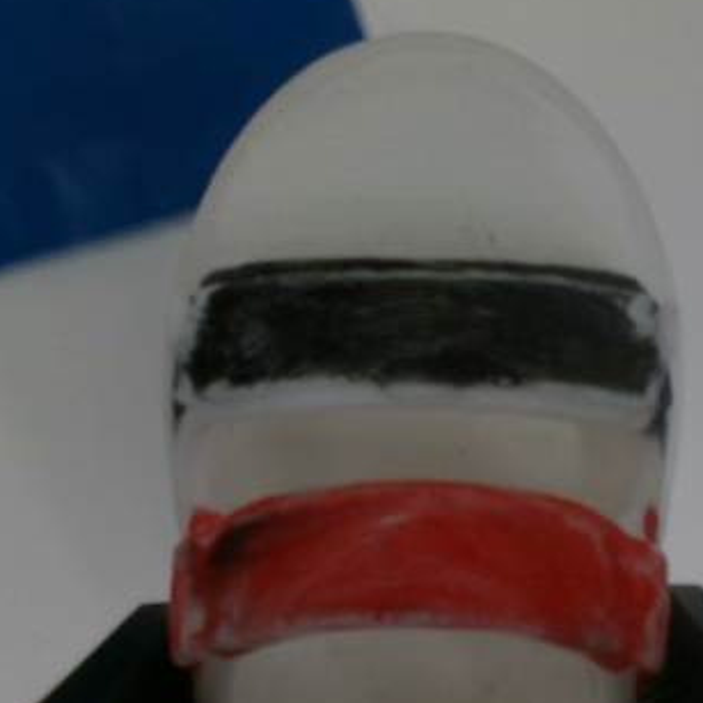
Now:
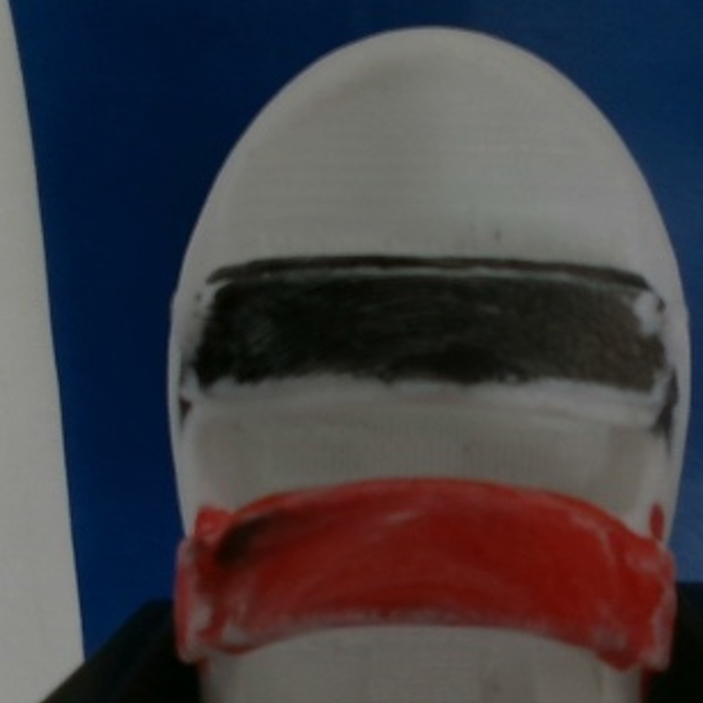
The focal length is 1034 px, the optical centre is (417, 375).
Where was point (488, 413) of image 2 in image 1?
moved
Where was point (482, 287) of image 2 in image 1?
moved
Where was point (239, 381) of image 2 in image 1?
moved
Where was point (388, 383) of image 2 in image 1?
moved
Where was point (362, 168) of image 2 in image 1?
moved
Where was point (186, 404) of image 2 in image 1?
on the gripper
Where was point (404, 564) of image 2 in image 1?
moved
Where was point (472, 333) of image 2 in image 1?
moved
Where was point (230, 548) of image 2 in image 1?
on the gripper
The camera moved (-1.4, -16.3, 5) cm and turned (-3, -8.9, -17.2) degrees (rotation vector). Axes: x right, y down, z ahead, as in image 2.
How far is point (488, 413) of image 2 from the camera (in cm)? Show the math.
In image 1: it moved, so can't triangulate
Depth by eye ≈ 9.1 cm
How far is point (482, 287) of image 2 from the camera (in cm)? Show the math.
In image 1: it moved, so can't triangulate
Depth by eye ≈ 9.4 cm
